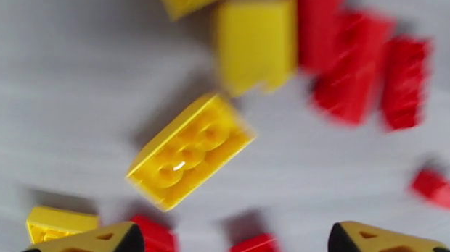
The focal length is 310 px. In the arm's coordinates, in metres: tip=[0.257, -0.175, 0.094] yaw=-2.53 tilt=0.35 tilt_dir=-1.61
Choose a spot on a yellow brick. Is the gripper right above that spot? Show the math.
Yellow brick: pixel (190, 151)
Where the gripper would land: (201, 163)
Offset right in the picture: about -0.005 m
Offset up in the picture: about 0.007 m
Picture right, in the arm's axes = (cos(yaw), sin(yaw)) = (cos(-2.53), sin(-2.53)) = (-0.819, -0.574)
Picture up, in the arm's axes = (-sin(yaw), cos(yaw)) = (0.574, -0.819)
Move = offset right * picture right + offset up * picture up = -0.005 * (-0.819, -0.574) + 0.007 * (0.574, -0.819) = (0.008, -0.003) m
Target = tip + move = (0.257, -0.175) + (0.008, -0.003) = (0.265, -0.178) m
Distance to move = sqrt(0.008^2 + (-0.003)^2) = 0.009 m
Lined up (within 0.02 m)? 0.009 < 0.02, so yes
